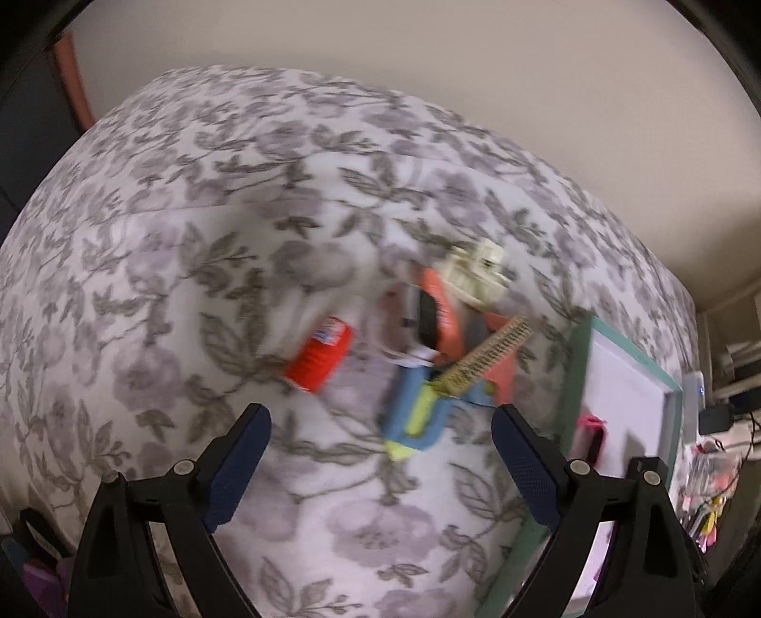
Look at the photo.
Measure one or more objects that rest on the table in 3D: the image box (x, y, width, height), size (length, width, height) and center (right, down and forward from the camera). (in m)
red bottle: [284, 295, 80, 98]; [0.078, 0.025, 0.019]; [-0.031, 0.021, 0.194] m

